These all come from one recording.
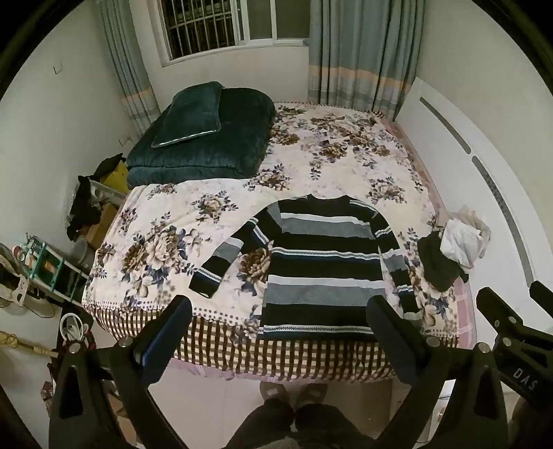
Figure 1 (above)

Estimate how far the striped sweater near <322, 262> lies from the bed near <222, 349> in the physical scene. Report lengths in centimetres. About 45.3 centimetres
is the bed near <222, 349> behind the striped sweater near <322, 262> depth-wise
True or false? False
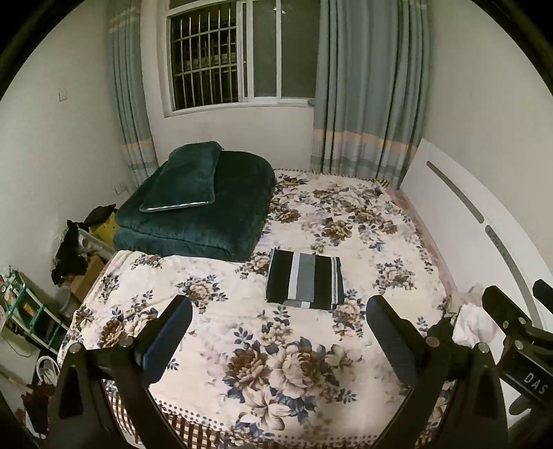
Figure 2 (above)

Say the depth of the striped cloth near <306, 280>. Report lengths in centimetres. About 77.4 centimetres
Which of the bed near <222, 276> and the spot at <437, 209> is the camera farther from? The spot at <437, 209>
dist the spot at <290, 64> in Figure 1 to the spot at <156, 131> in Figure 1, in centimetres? About 114.7 centimetres
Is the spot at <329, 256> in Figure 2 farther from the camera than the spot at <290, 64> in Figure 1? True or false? False
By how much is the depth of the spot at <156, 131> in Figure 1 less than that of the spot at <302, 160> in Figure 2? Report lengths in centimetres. 64.3 centimetres
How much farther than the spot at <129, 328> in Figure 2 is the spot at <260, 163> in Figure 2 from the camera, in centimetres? About 60.1 centimetres
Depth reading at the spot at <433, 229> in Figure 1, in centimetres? About 77.1 centimetres
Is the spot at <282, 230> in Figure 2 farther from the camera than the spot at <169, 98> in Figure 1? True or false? False
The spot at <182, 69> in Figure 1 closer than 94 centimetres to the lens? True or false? False
